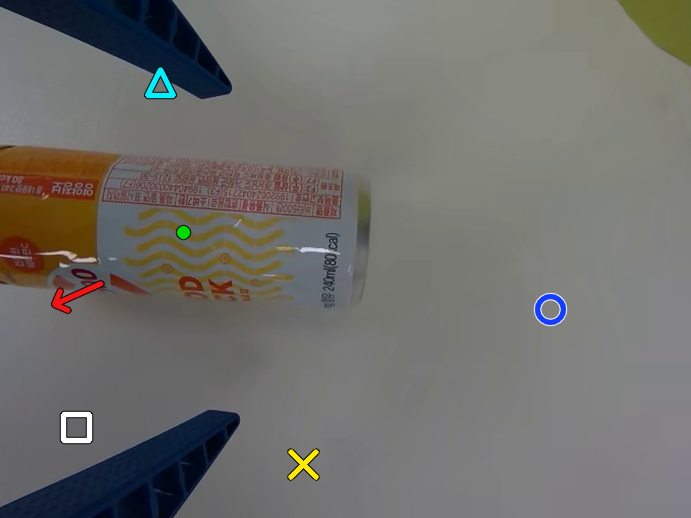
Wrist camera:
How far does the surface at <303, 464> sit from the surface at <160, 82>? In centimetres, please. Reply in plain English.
Straight-line distance, the surface at <160, 82> to the surface at <303, 464>: 17.8 cm.
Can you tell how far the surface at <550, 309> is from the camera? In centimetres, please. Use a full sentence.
Along the camera's viewing axis, the surface at <550, 309> is 19.0 cm out.
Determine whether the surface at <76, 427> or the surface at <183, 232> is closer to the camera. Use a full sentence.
Out of the surface at <76, 427> and the surface at <183, 232>, closest to the camera is the surface at <183, 232>.
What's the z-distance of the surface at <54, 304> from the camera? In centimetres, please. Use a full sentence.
The distance between the camera and the surface at <54, 304> comes out to 17.8 cm.
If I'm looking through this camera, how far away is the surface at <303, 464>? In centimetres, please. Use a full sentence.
As far as I can tell, the surface at <303, 464> is 17.7 cm from the camera.
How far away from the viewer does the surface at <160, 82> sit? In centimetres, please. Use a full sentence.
The estimated depth of the surface at <160, 82> from the camera is 18.8 cm.
